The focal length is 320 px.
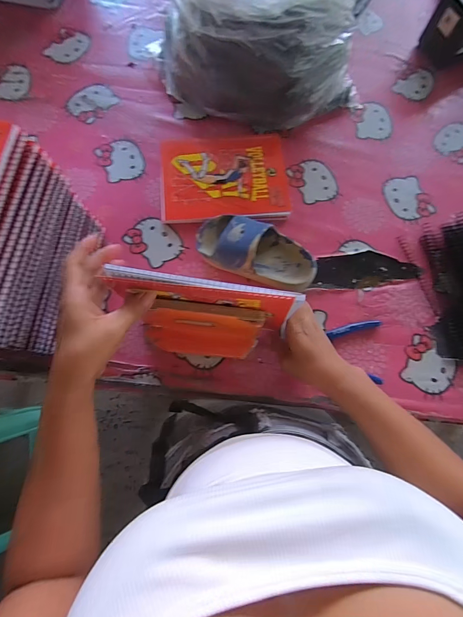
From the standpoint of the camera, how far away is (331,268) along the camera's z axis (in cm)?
49.1

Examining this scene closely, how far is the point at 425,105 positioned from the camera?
58.1cm

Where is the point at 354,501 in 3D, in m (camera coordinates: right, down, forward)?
(0.073, 0.115, 0.191)

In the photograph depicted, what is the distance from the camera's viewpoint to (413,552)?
0.165m

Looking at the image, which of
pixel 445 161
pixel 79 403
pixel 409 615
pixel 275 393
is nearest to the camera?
pixel 409 615

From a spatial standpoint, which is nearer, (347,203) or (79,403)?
(79,403)

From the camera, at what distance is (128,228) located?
1.646 ft

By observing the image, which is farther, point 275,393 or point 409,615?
point 275,393

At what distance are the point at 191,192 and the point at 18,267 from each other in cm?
28.0

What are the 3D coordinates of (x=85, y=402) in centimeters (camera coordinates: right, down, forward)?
(-13.8, 8.9, 30.4)

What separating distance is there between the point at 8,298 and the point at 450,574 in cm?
37.5

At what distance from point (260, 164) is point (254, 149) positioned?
0.107 feet

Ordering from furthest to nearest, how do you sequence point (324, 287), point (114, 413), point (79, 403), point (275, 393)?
point (114, 413), point (324, 287), point (275, 393), point (79, 403)

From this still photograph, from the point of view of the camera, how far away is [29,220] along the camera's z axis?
0.317 meters

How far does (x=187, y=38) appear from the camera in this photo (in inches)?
18.63

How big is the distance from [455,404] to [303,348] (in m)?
0.244

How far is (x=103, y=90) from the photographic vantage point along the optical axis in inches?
22.36

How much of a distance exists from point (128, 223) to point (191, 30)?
0.926 ft

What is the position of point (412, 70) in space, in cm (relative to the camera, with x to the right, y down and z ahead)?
(33.6, -44.3, 59.7)

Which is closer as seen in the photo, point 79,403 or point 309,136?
point 79,403

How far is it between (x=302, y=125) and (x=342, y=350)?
39.0 cm

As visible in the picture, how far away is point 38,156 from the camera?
315 mm

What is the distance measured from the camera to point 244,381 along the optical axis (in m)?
0.443
